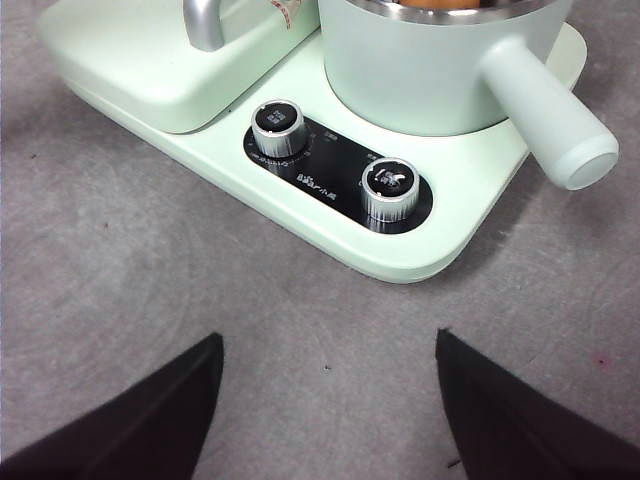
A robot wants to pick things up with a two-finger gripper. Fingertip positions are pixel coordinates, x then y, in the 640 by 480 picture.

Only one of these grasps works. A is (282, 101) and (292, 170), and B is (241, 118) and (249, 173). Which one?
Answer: A

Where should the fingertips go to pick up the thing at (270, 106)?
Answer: [[278, 180], [282, 95]]

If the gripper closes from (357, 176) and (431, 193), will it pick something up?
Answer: Yes

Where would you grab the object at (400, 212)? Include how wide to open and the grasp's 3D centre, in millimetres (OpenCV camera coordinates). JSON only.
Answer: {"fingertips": [[344, 193], [436, 199]], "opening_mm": 54, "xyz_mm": [37, -25, 269]}

